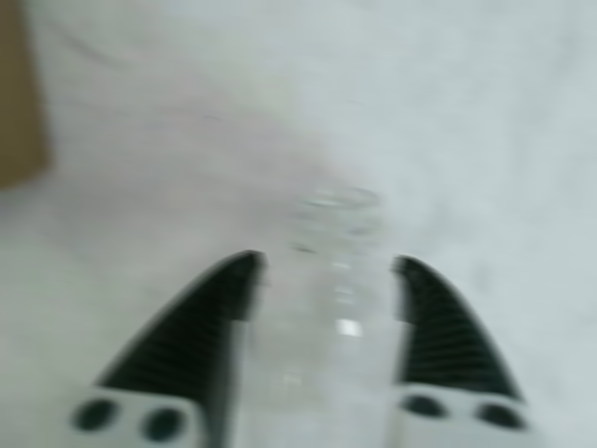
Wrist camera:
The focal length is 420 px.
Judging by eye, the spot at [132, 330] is 16 cm from the camera.
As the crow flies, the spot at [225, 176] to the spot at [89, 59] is 5 cm.
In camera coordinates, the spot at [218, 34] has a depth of 12 cm.
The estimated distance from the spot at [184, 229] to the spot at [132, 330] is 5 cm.
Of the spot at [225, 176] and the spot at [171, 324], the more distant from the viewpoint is the spot at [225, 176].
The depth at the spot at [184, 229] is 15 cm.
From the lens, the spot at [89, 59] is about 13 cm away.
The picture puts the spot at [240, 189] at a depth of 14 cm.
